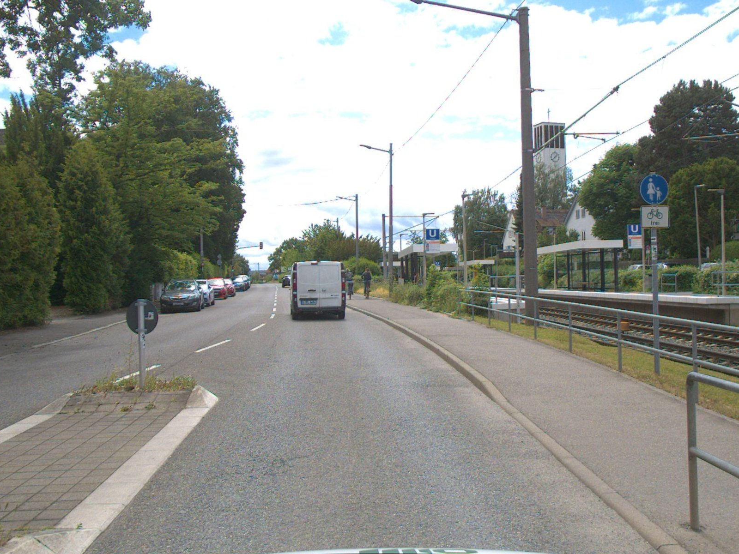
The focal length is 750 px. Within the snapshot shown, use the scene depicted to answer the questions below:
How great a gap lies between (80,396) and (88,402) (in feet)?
0.71

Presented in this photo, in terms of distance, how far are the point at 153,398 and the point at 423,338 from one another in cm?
858

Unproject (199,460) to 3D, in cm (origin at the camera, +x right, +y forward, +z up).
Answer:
(-139, 614, -143)

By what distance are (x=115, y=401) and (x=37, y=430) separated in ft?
3.66

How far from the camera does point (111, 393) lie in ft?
29.2

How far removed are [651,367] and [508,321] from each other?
36.5 ft

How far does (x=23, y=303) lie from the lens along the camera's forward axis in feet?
76.2

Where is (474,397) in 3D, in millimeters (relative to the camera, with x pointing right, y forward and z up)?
(1305, 9303, -1434)

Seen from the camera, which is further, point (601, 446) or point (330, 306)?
point (330, 306)

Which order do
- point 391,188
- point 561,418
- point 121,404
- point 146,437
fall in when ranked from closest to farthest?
point 146,437 < point 561,418 < point 121,404 < point 391,188

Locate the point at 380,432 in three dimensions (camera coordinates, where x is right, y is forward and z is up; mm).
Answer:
(107, 7290, -1445)

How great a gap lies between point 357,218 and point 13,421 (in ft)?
220

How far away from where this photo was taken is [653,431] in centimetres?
704

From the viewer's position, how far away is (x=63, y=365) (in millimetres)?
13874

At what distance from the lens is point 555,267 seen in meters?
55.5

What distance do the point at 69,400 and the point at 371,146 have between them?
3627 cm

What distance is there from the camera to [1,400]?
990 centimetres

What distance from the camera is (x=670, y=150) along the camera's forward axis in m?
64.0

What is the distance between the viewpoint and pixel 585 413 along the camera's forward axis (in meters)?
7.94

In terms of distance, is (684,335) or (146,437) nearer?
(146,437)

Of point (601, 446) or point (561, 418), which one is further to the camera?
point (561, 418)

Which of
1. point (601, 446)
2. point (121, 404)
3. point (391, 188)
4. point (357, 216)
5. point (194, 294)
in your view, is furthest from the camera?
point (357, 216)

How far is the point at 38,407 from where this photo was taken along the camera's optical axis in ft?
29.3
